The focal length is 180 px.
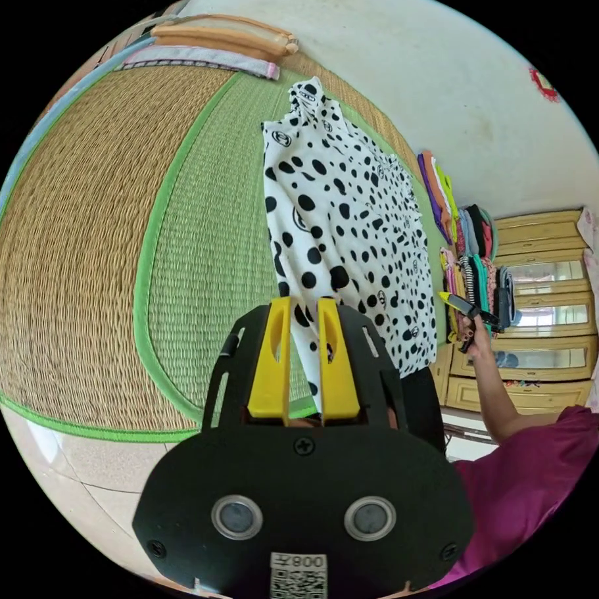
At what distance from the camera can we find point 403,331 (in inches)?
19.44

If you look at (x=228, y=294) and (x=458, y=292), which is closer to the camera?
(x=228, y=294)

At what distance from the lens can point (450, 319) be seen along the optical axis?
34.84 inches

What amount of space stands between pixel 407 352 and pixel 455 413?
2.544 meters

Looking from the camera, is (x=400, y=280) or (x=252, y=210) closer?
(x=252, y=210)

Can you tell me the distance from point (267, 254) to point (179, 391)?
230 mm

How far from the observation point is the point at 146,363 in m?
0.170

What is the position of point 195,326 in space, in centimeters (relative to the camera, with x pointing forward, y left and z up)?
(21.1, 13.1, -3.3)

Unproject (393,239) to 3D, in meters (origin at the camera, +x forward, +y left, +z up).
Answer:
(0.529, -0.299, 0.193)

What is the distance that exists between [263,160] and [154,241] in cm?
23.9

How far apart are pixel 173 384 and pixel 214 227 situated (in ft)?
0.710

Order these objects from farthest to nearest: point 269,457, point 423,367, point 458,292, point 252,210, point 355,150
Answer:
1. point 458,292
2. point 423,367
3. point 355,150
4. point 252,210
5. point 269,457

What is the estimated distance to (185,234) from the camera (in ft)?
0.696

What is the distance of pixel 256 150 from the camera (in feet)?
0.928

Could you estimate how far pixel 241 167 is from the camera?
10.42 inches

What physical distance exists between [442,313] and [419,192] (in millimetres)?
736

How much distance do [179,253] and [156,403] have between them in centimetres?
19.6

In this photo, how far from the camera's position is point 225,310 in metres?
0.237

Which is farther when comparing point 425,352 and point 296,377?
point 425,352

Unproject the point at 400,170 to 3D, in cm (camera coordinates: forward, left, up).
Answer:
(66.3, -46.7, 60.6)

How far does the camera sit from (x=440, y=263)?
0.951 metres

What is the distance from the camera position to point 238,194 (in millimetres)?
260

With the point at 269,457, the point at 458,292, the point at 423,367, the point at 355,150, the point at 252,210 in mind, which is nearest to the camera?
the point at 269,457
